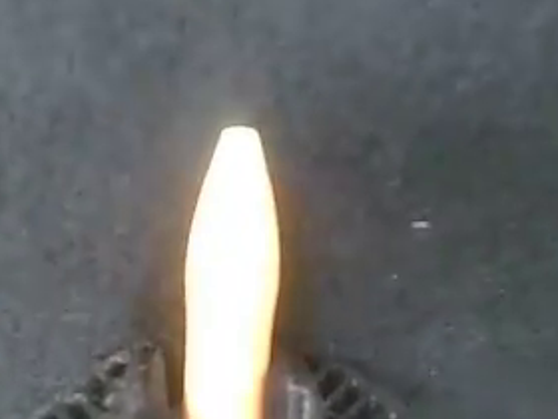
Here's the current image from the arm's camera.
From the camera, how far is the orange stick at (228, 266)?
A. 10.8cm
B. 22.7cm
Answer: A. 10.8cm
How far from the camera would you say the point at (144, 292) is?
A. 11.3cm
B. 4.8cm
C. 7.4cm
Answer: A. 11.3cm
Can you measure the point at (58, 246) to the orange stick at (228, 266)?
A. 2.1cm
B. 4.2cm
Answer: A. 2.1cm
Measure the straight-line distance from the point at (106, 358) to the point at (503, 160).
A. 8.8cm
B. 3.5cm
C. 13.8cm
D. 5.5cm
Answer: D. 5.5cm
